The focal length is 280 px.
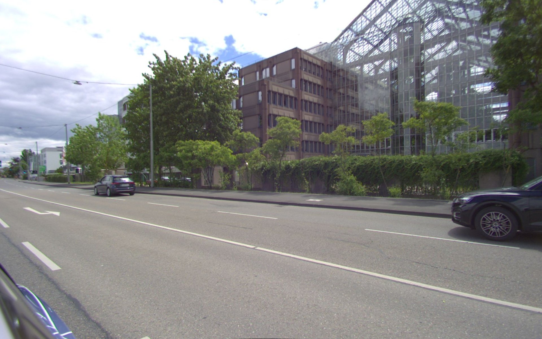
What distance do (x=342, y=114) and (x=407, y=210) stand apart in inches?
1560

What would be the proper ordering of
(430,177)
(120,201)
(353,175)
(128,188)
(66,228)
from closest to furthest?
(66,228) < (430,177) < (353,175) < (120,201) < (128,188)

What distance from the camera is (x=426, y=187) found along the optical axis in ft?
49.3

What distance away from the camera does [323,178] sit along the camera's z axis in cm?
1881

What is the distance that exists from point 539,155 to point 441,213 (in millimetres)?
16029

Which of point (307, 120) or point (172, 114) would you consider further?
point (307, 120)

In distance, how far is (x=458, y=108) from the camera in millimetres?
11995

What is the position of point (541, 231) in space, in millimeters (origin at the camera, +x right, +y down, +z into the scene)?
(5412, 1201, 5544)

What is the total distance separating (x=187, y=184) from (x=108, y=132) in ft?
68.7

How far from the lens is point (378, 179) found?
1614 cm

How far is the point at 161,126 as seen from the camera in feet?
97.2

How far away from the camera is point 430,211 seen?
945 cm

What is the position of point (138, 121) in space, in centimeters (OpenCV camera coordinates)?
(-1729, -614, 3785)

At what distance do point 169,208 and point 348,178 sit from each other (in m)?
9.34

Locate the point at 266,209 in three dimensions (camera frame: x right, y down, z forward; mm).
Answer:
(-10, 1697, 12076)

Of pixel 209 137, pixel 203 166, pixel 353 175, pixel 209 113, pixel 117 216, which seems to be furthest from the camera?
pixel 209 137

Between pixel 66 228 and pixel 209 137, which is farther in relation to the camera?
pixel 209 137

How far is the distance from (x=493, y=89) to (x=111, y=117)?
46.5 metres

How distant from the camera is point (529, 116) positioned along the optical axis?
1064 cm

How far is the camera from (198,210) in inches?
473

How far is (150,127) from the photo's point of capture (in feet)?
106

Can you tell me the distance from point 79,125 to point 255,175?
1220 inches

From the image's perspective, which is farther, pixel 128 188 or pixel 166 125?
pixel 166 125
